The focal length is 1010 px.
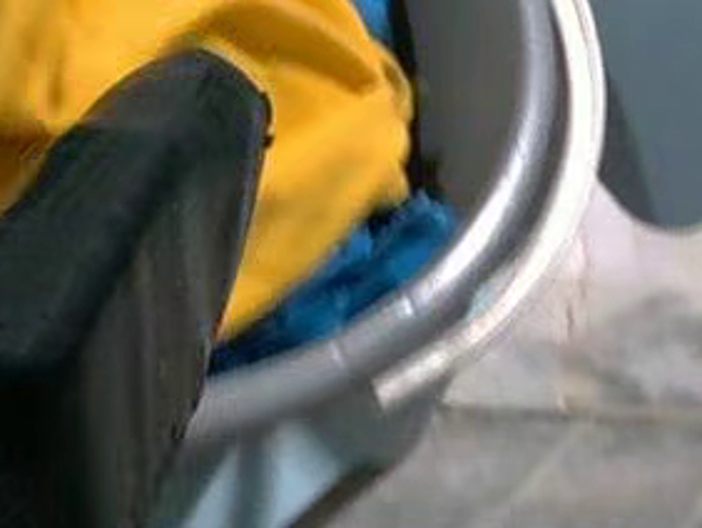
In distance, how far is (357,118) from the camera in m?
0.33

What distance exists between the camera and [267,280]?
0.30 m

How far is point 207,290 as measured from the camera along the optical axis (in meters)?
0.09

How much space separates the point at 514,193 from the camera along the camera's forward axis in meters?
0.34

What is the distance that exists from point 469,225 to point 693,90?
158 mm

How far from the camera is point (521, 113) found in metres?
0.36

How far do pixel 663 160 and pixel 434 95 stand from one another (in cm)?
12.1

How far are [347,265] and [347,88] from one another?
0.06m

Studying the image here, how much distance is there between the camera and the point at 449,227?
34.0 centimetres

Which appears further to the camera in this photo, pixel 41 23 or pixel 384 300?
pixel 384 300

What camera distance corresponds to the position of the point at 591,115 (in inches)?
14.88

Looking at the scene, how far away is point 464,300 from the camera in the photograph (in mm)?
317

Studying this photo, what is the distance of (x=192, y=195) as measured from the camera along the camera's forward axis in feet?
0.27

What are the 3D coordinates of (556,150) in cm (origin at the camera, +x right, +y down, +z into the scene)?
(7.4, -4.1, 36.1)

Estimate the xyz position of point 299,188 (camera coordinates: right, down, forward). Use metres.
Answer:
(-0.014, -0.023, 0.303)

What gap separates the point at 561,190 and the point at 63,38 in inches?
6.83

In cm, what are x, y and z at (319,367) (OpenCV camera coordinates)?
(-0.8, 2.8, 28.8)

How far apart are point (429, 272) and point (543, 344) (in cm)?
65.7

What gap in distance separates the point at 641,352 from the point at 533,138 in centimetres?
66.9
